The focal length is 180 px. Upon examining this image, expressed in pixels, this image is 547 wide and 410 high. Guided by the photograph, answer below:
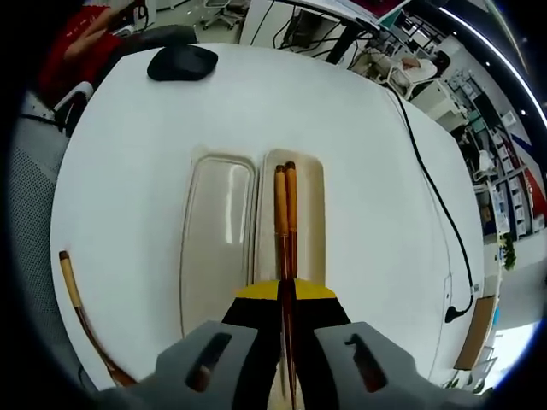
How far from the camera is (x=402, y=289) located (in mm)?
168

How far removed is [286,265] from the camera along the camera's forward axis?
11.9 cm

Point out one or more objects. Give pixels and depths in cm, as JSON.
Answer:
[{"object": "white table", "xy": [342, 154], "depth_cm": 19.7}]

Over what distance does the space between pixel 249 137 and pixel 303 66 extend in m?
0.19

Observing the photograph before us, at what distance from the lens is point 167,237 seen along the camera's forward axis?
0.382 ft

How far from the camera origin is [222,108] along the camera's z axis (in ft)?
0.55

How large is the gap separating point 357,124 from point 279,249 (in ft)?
0.68

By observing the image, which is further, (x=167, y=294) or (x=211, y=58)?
(x=211, y=58)

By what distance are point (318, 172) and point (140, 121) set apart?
19.1 centimetres

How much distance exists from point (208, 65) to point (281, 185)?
18.0 centimetres

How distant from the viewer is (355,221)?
17.4cm

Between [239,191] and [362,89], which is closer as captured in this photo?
[239,191]

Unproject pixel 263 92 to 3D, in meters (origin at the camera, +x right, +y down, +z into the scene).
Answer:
(-0.023, -0.129, 0.191)

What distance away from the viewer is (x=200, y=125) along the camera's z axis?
0.15 metres

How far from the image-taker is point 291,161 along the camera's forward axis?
0.16 metres

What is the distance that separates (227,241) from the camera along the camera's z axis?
131 millimetres

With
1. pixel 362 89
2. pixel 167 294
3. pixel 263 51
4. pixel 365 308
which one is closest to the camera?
pixel 167 294

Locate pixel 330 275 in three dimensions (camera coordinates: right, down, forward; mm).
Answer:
(42, 68, 148)
